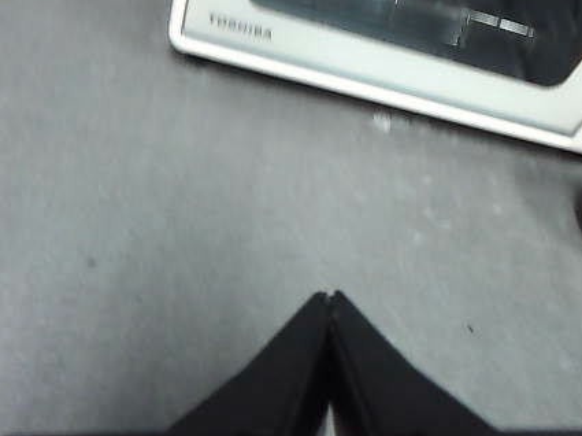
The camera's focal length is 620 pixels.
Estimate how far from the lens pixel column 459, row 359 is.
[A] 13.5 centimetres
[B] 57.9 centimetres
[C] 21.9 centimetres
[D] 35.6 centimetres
[D]
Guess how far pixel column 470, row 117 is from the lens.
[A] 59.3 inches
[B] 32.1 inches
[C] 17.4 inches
[C]
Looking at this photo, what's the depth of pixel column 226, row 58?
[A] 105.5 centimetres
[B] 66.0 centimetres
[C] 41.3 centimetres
[C]
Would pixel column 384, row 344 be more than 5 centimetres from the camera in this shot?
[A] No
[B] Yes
[B]
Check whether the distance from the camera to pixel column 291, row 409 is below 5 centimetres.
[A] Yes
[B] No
[B]
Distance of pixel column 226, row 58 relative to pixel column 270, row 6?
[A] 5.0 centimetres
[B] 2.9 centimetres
[A]
